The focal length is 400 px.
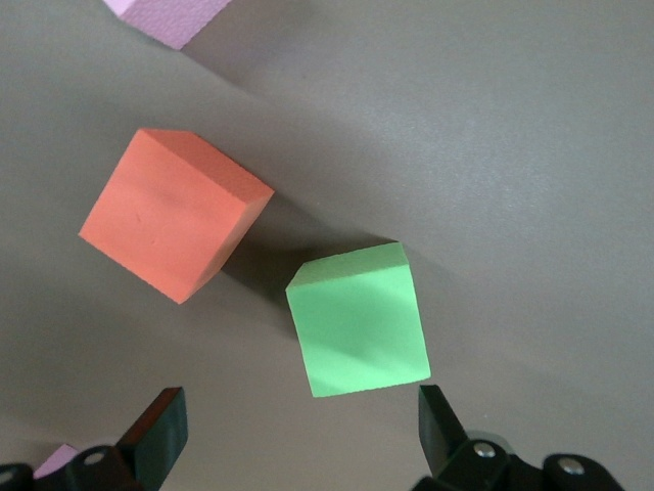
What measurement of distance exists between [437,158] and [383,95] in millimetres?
46

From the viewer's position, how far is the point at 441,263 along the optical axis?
238mm

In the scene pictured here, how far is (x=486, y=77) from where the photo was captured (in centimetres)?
21.2

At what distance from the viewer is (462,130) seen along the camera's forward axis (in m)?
0.22

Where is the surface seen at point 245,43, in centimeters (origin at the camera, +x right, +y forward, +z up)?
(-4.6, 21.6, 11.2)

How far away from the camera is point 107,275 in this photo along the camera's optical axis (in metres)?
0.26

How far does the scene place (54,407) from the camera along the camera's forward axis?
282mm

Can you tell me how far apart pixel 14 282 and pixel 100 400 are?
0.325ft

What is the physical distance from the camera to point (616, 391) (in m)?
0.25

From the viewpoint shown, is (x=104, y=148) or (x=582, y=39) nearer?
(x=582, y=39)

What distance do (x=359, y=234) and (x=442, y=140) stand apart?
0.07m

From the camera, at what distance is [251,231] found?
9.53 inches

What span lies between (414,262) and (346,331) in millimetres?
73

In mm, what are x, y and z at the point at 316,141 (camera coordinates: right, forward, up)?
(-7, 226, 60)

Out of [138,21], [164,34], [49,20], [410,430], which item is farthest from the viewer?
[410,430]

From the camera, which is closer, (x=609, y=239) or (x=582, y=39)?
(x=582, y=39)

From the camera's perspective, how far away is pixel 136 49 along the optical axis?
22.1cm
